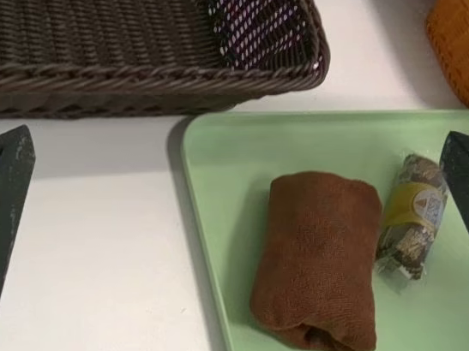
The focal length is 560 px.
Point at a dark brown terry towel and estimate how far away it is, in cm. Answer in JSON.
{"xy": [314, 277], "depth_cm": 35.0}
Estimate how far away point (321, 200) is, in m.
0.381
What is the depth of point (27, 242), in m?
0.361
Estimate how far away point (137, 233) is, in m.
0.390
